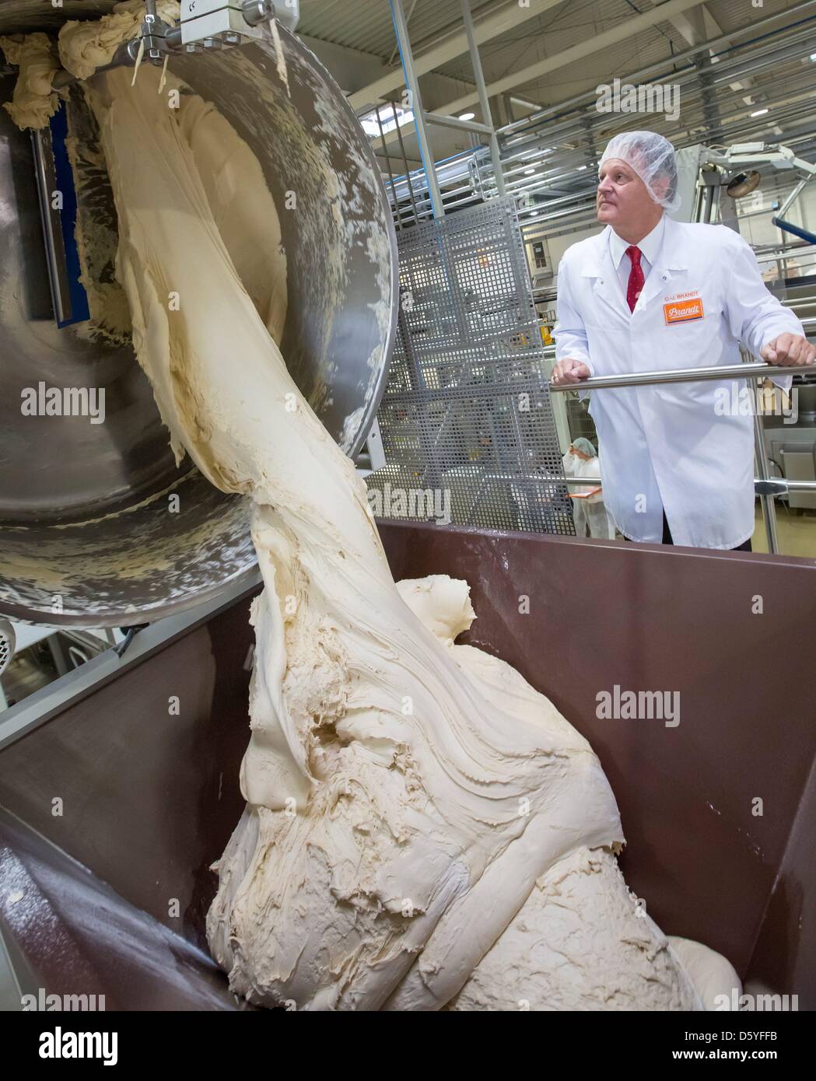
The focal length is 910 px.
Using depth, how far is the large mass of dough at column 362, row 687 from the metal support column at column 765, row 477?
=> 1643 millimeters
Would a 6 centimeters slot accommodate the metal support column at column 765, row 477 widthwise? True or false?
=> True
